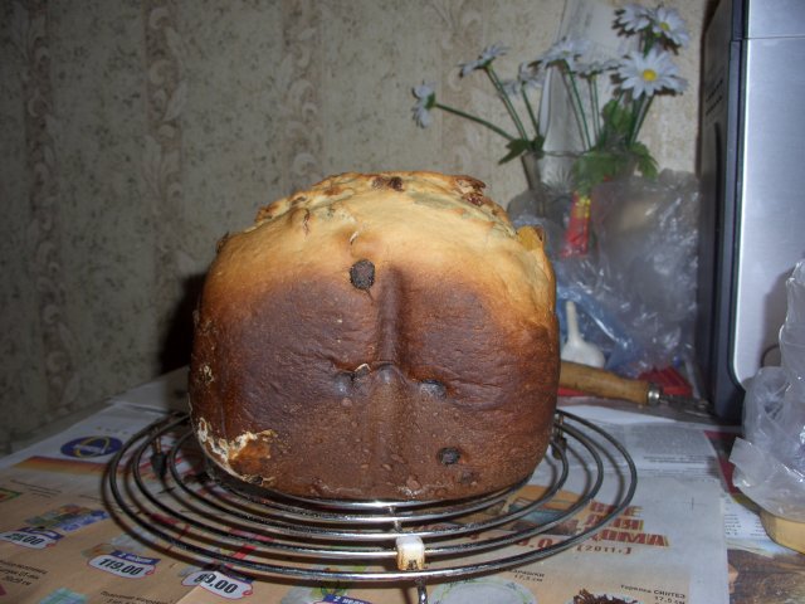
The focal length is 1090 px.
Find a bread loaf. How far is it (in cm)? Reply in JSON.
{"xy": [379, 344], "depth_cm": 52.4}
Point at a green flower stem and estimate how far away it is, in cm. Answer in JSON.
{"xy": [476, 120], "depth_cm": 86.7}
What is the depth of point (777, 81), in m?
0.621
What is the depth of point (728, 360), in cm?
65.1
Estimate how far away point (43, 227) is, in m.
0.994
